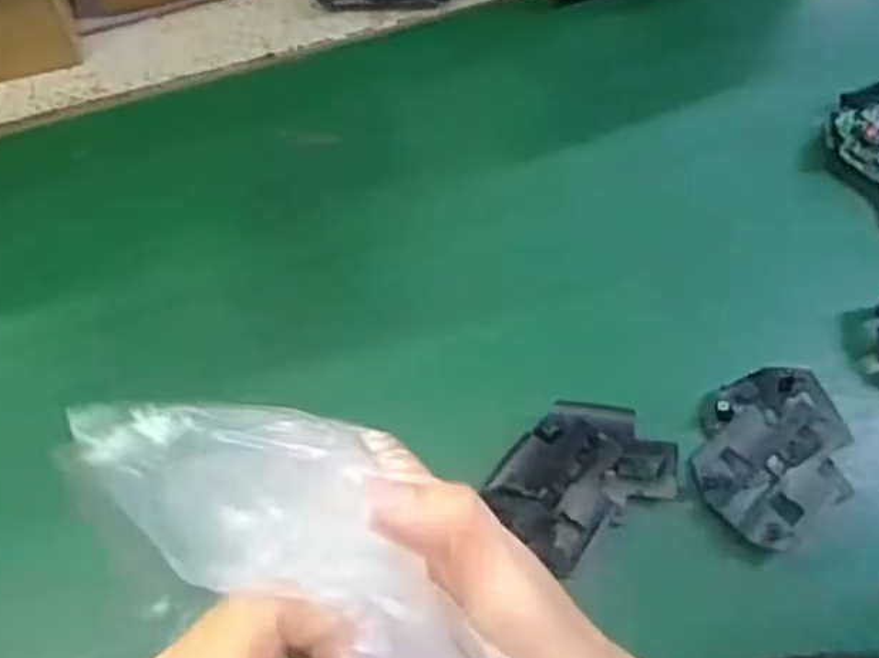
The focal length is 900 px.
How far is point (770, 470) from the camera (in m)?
0.393
